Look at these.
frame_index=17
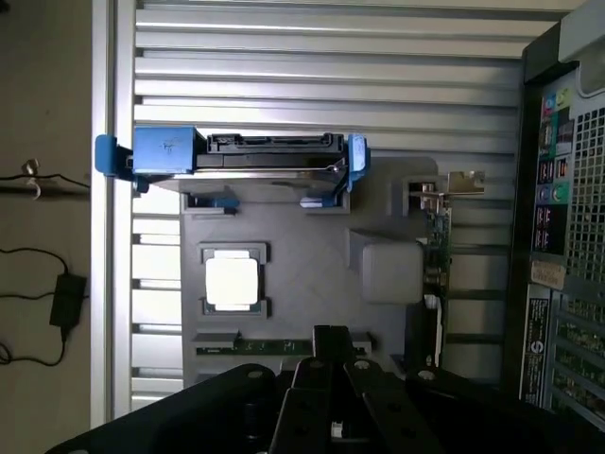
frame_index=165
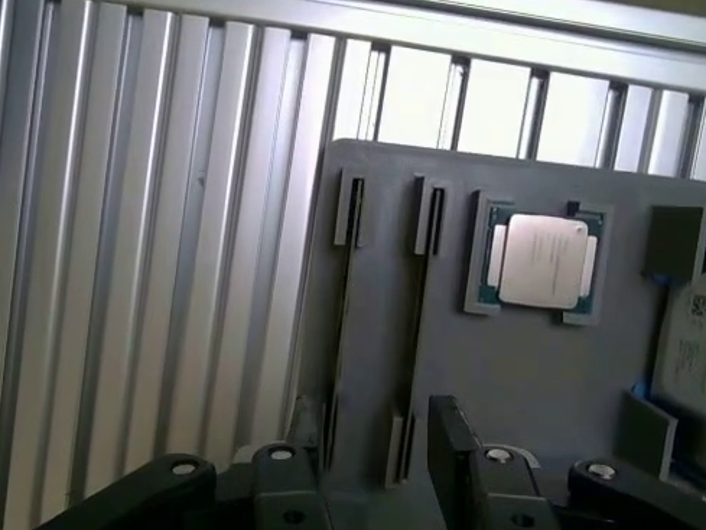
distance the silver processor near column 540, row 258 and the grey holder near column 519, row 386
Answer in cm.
6.6 cm

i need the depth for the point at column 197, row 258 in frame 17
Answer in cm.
30.6 cm

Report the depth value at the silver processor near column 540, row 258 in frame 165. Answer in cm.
26.7 cm

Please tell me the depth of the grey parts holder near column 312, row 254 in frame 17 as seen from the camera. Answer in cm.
31.3 cm

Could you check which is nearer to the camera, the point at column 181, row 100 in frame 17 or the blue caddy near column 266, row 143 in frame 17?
the blue caddy near column 266, row 143 in frame 17

